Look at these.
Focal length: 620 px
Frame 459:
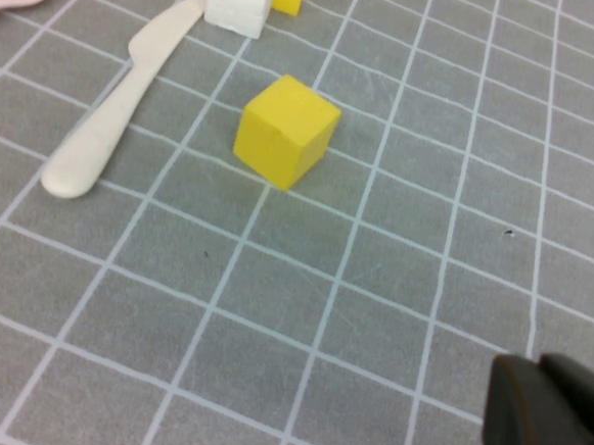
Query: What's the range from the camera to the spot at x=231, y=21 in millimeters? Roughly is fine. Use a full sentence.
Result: The camera sees the spot at x=231, y=21 at a depth of 370 mm.
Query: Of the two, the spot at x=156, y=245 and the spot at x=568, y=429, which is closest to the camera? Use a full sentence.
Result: For the spot at x=156, y=245 versus the spot at x=568, y=429, closer to the camera is the spot at x=568, y=429.
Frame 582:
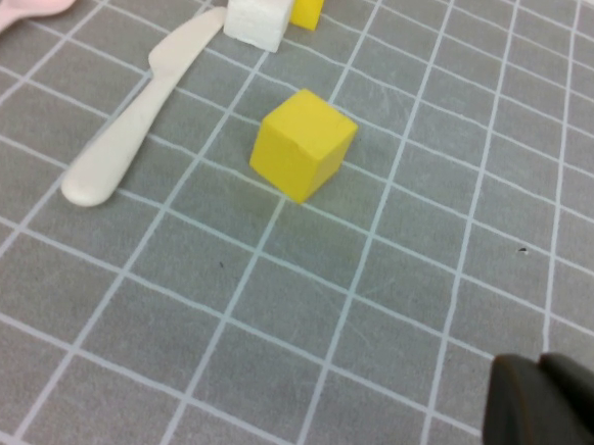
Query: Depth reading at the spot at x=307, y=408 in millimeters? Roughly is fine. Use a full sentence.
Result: The z-distance from the camera to the spot at x=307, y=408 is 255 mm.
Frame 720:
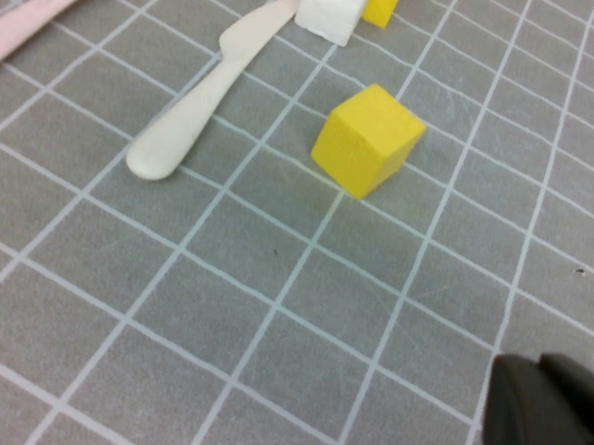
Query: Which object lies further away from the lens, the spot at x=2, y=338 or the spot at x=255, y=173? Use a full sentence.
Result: Of the spot at x=2, y=338 and the spot at x=255, y=173, the camera is farther from the spot at x=255, y=173.
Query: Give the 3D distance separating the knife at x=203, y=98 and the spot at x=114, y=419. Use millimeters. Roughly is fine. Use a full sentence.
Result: Measured point to point, the knife at x=203, y=98 and the spot at x=114, y=419 are 161 mm apart.
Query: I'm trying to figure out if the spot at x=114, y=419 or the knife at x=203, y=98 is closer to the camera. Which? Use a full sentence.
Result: Depth-wise, of the spot at x=114, y=419 and the knife at x=203, y=98, the nearer is the spot at x=114, y=419.
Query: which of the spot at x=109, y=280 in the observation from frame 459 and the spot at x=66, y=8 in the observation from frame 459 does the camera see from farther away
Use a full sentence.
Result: Comparing the spot at x=109, y=280 in the observation from frame 459 with the spot at x=66, y=8 in the observation from frame 459, the object at greater depth is the spot at x=66, y=8 in the observation from frame 459.
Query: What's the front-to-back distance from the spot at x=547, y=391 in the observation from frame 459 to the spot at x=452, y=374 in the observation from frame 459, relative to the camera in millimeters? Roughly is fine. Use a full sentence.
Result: The distance from the camera to the spot at x=452, y=374 in the observation from frame 459 exceeds that to the spot at x=547, y=391 in the observation from frame 459 by 181 mm.
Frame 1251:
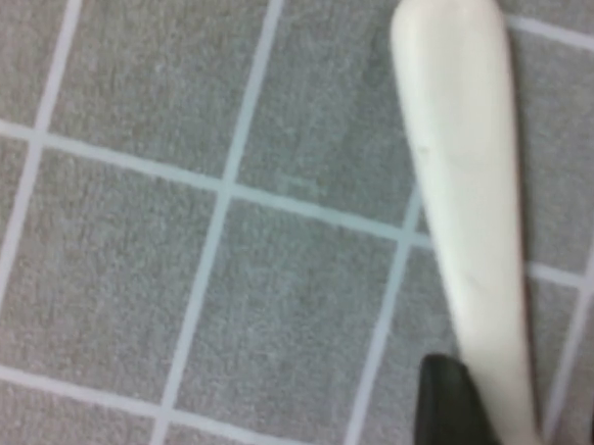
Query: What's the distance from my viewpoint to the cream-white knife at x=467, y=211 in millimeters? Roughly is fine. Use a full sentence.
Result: The distance from the camera to the cream-white knife at x=467, y=211 comes out to 126 mm.
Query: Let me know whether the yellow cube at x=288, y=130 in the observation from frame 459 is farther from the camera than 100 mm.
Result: Yes.
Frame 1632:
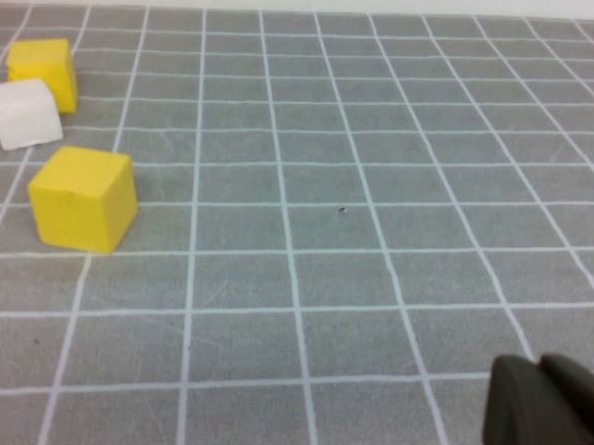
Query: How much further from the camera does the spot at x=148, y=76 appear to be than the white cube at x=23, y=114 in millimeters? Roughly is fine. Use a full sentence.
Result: Measured from the camera, the spot at x=148, y=76 sits behind the white cube at x=23, y=114 by 88 mm.
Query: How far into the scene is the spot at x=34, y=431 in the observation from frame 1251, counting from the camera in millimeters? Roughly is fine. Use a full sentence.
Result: The camera is separated from the spot at x=34, y=431 in the observation from frame 1251 by 129 mm.
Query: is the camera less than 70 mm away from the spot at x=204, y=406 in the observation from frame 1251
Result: No.
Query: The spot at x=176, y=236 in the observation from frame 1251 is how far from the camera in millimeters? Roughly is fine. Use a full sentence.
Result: Along the camera's viewing axis, the spot at x=176, y=236 in the observation from frame 1251 is 130 mm out.
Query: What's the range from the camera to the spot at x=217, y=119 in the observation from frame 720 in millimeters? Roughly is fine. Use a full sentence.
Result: From the lens, the spot at x=217, y=119 in the observation from frame 720 is about 316 mm away.
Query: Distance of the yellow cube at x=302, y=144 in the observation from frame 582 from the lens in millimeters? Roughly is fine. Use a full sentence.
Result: Looking through the camera, the yellow cube at x=302, y=144 in the observation from frame 582 is about 293 mm away.
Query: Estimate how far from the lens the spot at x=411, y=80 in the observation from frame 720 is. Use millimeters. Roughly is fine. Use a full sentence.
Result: Seen from the camera, the spot at x=411, y=80 in the observation from frame 720 lies at a depth of 379 mm.
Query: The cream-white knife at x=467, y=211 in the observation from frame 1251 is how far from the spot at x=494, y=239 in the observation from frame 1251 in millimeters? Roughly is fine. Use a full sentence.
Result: In the real scene, the spot at x=494, y=239 in the observation from frame 1251 and the cream-white knife at x=467, y=211 in the observation from frame 1251 are separated by 8 mm, point to point.
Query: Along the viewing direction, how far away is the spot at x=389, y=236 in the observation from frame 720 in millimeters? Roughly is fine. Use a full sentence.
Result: The distance from the camera to the spot at x=389, y=236 in the observation from frame 720 comes out to 306 mm.
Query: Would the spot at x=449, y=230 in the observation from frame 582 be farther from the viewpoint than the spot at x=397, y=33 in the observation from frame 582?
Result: No.
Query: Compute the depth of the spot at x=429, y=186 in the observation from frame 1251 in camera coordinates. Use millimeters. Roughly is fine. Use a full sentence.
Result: The spot at x=429, y=186 in the observation from frame 1251 lies at roughly 127 mm from the camera.
